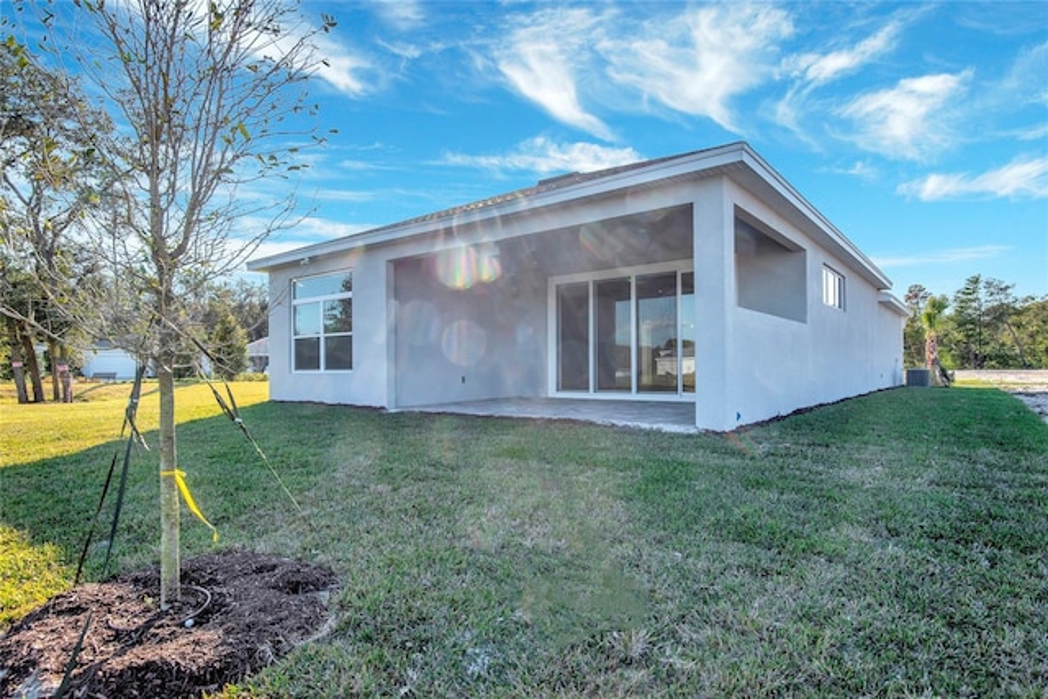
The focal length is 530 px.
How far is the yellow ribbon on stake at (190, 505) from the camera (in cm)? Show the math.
Opposite edges: (163, 470), (218, 541)
True size ≈ 34.7 cm
Size in pixels = √((218 - 163)² + (541 - 470)²) = 90 px
Depth = focal length × true size / size in pixels = 530 × 34.7 / 90 = 204.3 cm
